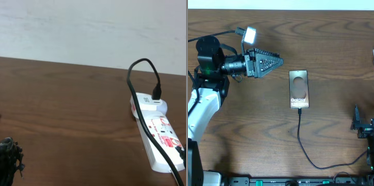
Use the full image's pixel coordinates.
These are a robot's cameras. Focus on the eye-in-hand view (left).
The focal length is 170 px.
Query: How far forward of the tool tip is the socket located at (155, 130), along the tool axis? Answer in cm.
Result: 17.7 cm forward.
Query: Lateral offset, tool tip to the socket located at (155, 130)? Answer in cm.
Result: Something like 10.6 cm right.
